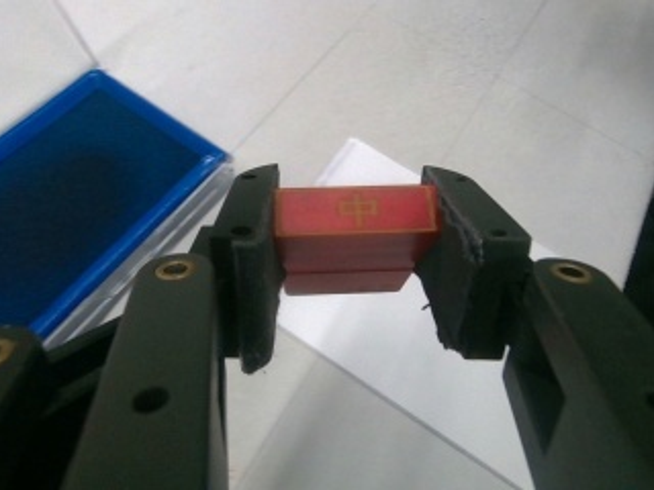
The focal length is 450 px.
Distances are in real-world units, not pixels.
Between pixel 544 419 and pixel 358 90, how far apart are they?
216mm

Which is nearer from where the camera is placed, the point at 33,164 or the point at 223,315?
the point at 223,315

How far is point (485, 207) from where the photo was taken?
9.2cm

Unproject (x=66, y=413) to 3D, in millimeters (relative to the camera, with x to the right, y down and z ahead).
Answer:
(-38, 25, 64)

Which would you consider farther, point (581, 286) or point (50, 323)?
point (50, 323)

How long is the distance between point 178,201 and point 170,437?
15.7 cm

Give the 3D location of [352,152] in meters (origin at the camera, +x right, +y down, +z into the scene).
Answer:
(0.013, -0.049, 0.234)

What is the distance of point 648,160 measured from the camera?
0.860ft

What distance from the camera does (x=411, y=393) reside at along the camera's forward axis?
184 mm

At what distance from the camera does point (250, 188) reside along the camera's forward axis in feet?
0.320

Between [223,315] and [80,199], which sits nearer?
[223,315]

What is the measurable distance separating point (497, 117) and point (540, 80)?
1.91 inches

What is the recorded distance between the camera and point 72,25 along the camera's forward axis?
248 mm

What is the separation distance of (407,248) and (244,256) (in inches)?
1.60

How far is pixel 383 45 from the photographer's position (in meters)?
0.273

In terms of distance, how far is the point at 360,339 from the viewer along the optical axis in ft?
0.626

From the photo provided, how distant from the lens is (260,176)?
0.103 meters
